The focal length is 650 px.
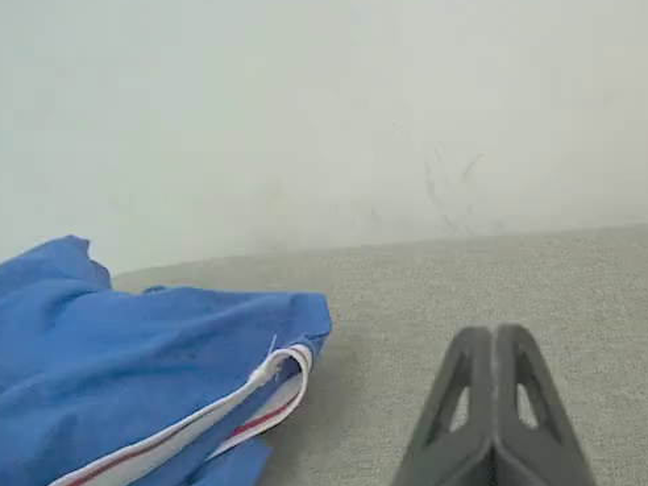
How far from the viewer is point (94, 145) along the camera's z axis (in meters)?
0.638

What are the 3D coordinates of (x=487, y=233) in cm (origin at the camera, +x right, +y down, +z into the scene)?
(15.2, -0.8, 60.9)

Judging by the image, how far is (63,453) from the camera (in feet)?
0.918

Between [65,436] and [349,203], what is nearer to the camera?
[65,436]

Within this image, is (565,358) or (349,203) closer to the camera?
(565,358)

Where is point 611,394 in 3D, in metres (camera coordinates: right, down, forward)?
(0.129, 0.071, 0.280)

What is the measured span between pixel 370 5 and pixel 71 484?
1.302 feet

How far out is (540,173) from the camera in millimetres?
566

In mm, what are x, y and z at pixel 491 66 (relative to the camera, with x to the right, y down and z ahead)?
(134, -145, 526)

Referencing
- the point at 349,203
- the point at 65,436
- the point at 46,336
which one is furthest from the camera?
the point at 349,203

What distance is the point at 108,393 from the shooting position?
29.6 cm

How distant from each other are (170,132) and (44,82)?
0.102m

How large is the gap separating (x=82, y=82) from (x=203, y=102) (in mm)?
96

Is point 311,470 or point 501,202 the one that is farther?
point 501,202

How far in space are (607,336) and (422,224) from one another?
0.314 meters

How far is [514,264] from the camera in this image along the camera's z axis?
1.330 feet

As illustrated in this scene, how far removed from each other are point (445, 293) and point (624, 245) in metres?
0.126

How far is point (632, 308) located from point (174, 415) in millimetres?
230

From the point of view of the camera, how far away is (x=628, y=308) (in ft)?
1.092

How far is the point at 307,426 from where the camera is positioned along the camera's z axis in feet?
1.046

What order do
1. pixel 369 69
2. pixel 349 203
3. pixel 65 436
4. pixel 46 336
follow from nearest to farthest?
pixel 65 436 < pixel 46 336 < pixel 369 69 < pixel 349 203

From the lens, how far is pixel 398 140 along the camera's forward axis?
1.895ft

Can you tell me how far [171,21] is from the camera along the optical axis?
0.563 metres
